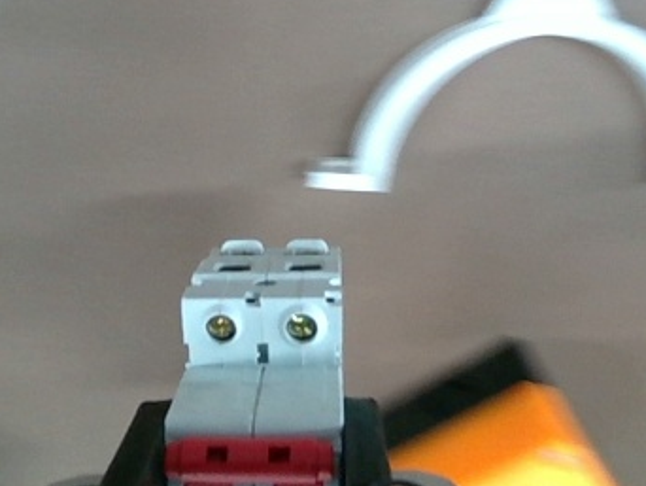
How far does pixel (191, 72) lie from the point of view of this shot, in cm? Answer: Approx. 25.1 cm
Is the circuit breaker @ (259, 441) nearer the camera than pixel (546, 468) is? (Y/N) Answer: Y
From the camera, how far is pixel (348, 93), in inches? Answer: Approx. 10.0 in
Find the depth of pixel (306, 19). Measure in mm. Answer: Approx. 244 mm
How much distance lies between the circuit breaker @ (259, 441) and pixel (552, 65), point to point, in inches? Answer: Approx. 6.8 in
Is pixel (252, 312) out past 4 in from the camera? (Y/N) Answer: Y
